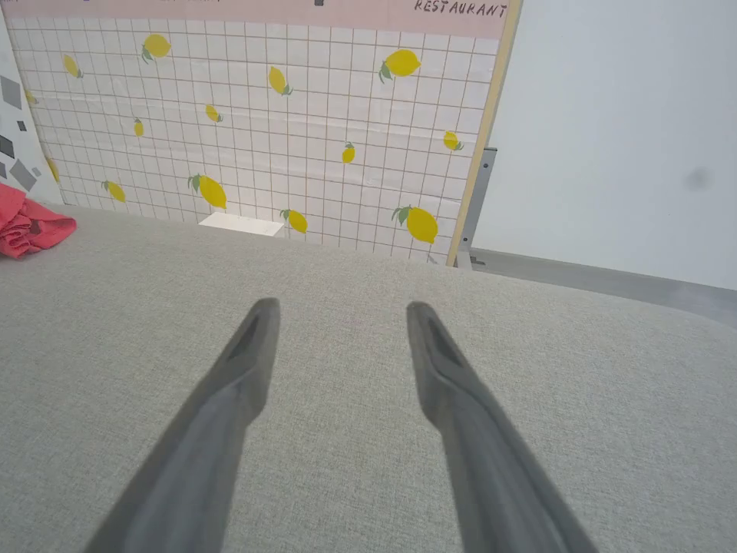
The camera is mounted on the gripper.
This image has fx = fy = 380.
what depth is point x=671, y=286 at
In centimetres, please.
114.8 centimetres
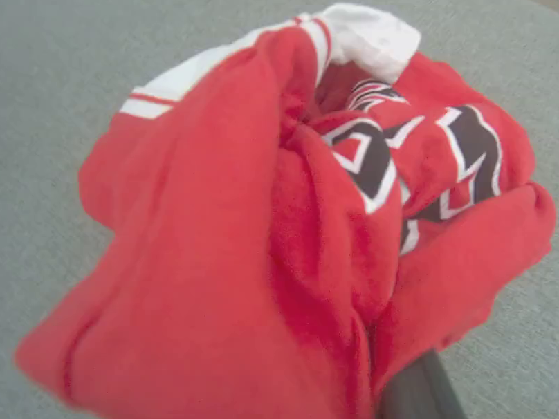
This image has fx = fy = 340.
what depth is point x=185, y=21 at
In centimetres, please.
25.0 centimetres
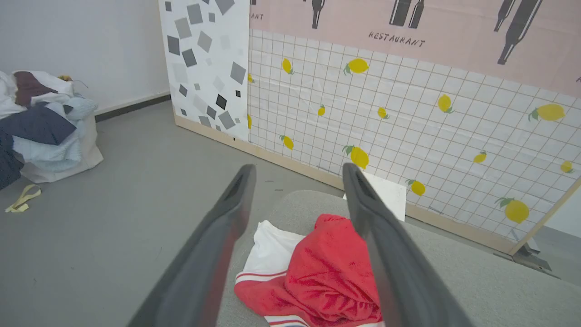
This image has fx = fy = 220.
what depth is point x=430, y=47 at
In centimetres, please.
67.3 centimetres
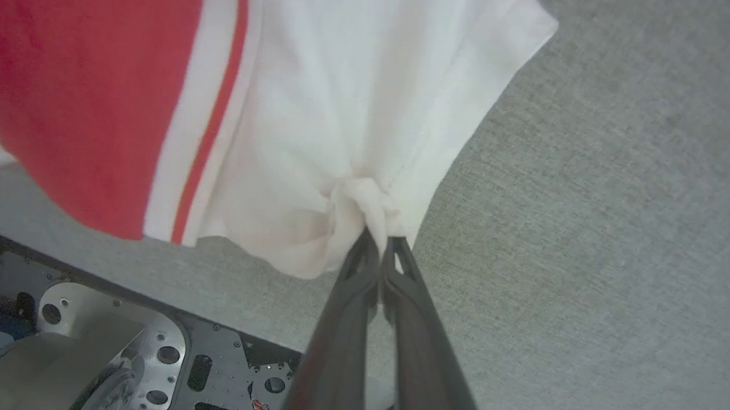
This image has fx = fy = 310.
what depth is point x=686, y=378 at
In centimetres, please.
13.5 centimetres
